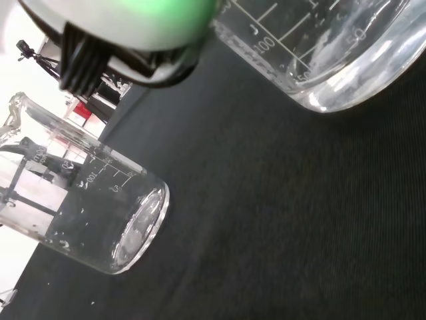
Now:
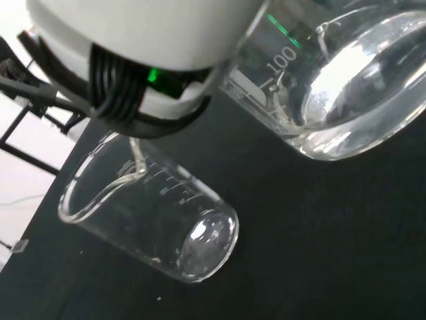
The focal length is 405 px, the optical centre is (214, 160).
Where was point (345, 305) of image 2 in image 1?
[249, 233]
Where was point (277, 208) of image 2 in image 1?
[203, 165]
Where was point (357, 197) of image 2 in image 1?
[271, 119]
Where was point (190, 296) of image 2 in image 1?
[119, 287]
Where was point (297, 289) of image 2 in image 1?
[208, 237]
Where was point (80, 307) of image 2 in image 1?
out of view
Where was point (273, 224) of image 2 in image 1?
[197, 182]
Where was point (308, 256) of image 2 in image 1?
[222, 198]
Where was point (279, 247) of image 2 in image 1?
[199, 202]
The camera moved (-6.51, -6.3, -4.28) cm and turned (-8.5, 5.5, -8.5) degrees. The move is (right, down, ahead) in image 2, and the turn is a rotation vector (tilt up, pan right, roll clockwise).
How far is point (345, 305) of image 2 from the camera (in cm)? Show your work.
Match in image 1: (249, 233)
Lens distortion: small
Without the rotation = (249, 233) rotated by (8.5, -5.5, 8.5) degrees = (203, 174)
Parallax in x = 203 − 345 = -142 px
Pixels from centre = 203 − 214 = -11 px
Depth = (focal length × move right − pixels from centre × move ahead) / parallax = (405 × (-6.51) − (-11) × (-4.28)) / (-142) = (-2636.55 − 47.08) / (-142) = -2683.63 / (-142) = 18.9 cm
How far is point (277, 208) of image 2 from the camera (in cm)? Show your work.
Match in image 1: (203, 165)
Lens distortion: small
Without the rotation = (203, 165) rotated by (8.5, -5.5, 8.5) degrees = (168, 100)
Parallax in x = 168 − 277 = -109 px
Pixels from centre = 168 − 214 = -46 px
Depth = (focal length × move right − pixels from centre × move ahead) / parallax = (405 × (-6.51) − (-46) × (-4.28)) / (-109) = (-2636.55 − 196.88) / (-109) = -2833.43 / (-109) = 26.0 cm
